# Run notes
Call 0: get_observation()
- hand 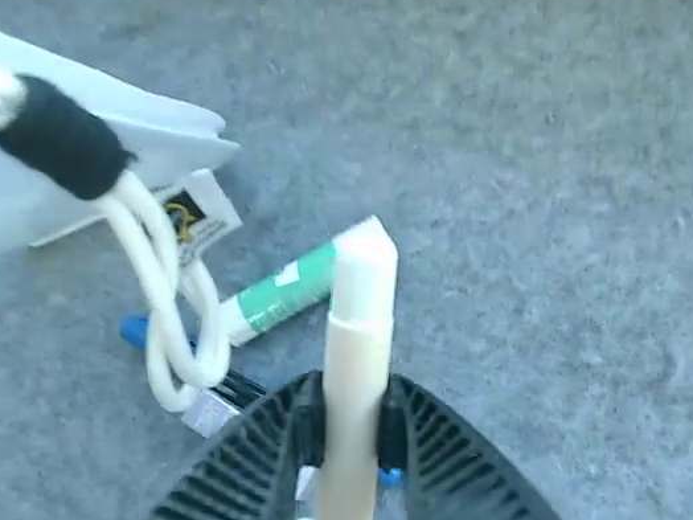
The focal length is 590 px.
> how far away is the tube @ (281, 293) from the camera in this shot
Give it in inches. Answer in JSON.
{"value_in": 9.9}
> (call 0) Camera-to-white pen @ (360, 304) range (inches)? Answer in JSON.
{"value_in": 4.6}
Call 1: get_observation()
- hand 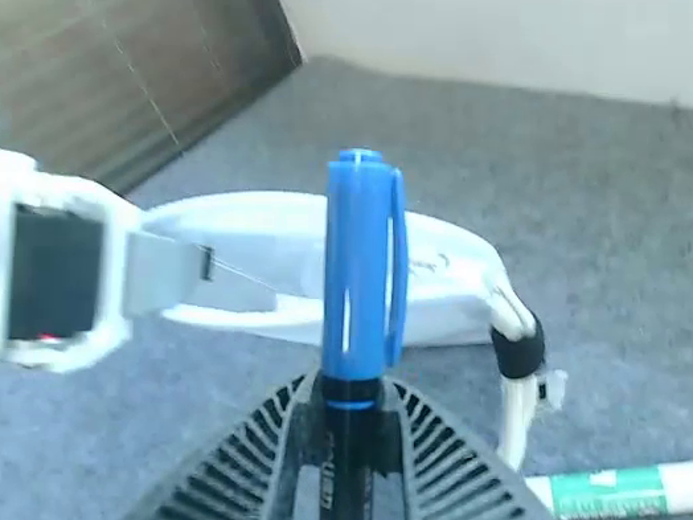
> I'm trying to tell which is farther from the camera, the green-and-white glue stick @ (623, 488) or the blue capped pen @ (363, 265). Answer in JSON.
{"value": "green-and-white glue stick"}
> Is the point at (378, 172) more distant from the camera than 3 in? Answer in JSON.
{"value": true}
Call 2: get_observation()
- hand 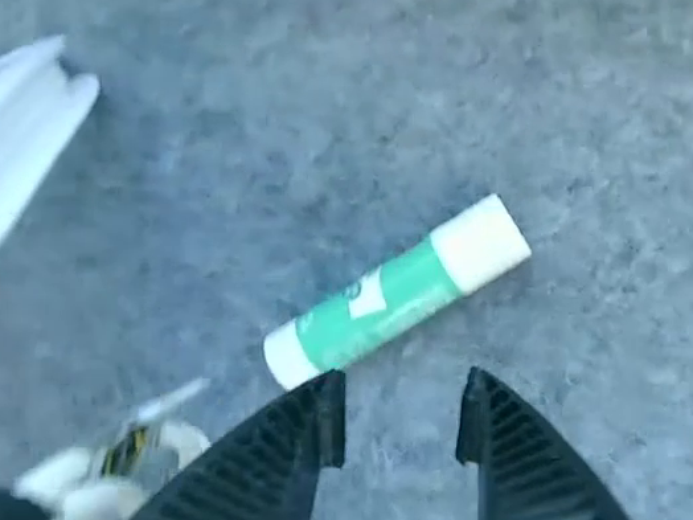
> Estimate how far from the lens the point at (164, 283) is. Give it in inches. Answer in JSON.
{"value_in": 8.1}
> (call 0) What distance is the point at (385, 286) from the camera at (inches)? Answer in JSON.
{"value_in": 4.7}
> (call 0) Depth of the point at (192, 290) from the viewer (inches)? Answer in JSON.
{"value_in": 8.6}
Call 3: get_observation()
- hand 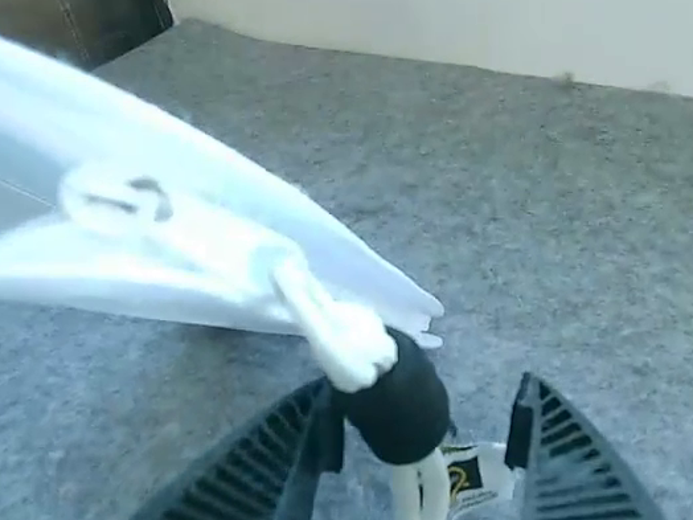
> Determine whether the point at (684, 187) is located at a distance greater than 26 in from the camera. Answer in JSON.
{"value": false}
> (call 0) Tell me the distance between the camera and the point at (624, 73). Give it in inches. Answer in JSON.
{"value_in": 10.3}
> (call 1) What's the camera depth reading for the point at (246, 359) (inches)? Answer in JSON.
{"value_in": 16.4}
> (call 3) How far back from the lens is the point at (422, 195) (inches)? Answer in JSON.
{"value_in": 13.6}
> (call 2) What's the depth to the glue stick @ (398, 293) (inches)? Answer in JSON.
{"value_in": 6.5}
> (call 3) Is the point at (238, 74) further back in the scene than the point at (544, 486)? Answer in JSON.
{"value": true}
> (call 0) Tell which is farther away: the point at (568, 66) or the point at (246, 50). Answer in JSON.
{"value": "point at (246, 50)"}
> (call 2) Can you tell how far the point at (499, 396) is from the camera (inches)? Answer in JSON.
{"value_in": 4.6}
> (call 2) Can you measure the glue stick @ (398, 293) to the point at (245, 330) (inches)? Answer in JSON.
{"value_in": 2.3}
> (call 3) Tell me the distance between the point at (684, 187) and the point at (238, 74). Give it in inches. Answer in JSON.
{"value_in": 15.1}
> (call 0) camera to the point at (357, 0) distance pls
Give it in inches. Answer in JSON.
{"value_in": 12.3}
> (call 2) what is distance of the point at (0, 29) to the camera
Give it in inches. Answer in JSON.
{"value_in": 8.5}
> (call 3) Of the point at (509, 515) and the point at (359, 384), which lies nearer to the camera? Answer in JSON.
{"value": "point at (359, 384)"}
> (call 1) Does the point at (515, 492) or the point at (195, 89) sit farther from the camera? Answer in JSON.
{"value": "point at (195, 89)"}
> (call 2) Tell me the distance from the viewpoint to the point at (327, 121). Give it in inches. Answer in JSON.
{"value_in": 7.4}
